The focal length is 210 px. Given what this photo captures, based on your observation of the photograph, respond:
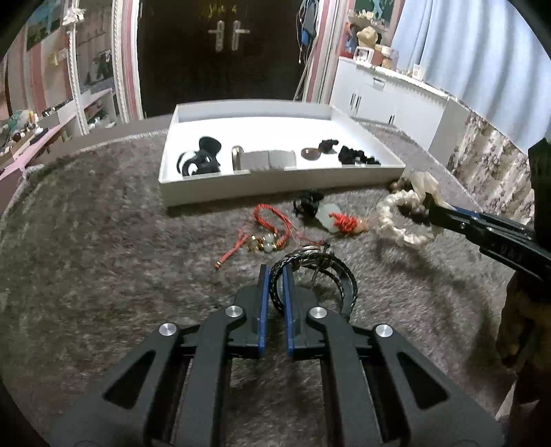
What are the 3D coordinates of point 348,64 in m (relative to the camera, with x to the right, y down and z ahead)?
(0.538, -1.144, 1.193)

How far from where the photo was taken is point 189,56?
3.963 feet

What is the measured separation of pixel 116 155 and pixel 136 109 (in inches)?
59.63

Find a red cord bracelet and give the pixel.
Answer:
[272,227]

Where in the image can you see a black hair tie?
[308, 203]

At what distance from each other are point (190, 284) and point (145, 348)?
104 mm

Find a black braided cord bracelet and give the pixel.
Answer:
[341,279]

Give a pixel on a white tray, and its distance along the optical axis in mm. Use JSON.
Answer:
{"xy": [276, 187], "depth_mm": 230}

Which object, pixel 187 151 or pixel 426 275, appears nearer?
pixel 426 275

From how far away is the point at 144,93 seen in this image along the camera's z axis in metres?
1.291

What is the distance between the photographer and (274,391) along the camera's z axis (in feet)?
0.344

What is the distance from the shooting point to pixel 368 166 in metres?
0.249

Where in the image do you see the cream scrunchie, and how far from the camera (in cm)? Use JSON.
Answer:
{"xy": [403, 220], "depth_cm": 23.9}

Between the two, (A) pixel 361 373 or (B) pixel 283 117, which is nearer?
(A) pixel 361 373

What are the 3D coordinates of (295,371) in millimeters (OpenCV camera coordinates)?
(14, 103, 117)

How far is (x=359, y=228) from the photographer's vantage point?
20.9 centimetres

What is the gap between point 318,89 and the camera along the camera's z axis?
1.538m

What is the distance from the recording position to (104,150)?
26.6cm

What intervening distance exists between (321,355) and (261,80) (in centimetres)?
194.3

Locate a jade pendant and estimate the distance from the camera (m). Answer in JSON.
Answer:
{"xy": [331, 215], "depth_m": 0.205}

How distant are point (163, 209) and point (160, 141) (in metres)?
0.165

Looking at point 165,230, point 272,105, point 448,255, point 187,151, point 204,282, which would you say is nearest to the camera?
point 204,282

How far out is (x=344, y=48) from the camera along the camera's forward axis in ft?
3.918
